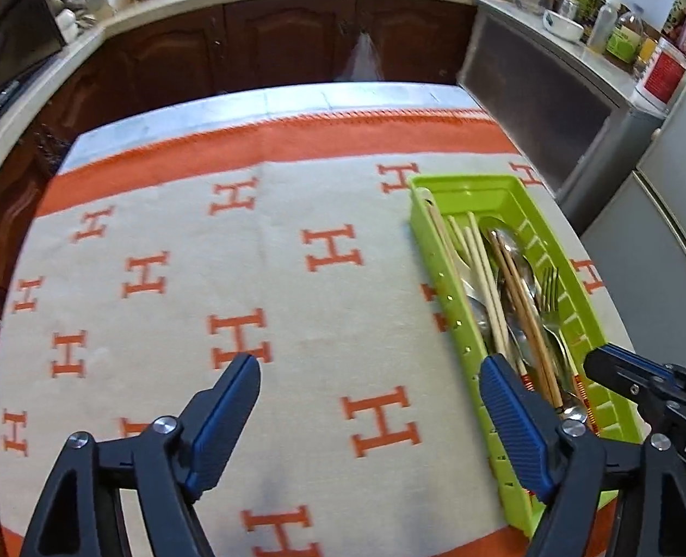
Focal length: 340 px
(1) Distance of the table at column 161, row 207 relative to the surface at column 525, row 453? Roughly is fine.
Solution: 35 cm.
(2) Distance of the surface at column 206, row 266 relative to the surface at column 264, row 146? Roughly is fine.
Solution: 17 cm.
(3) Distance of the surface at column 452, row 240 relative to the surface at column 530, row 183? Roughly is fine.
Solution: 16 cm.
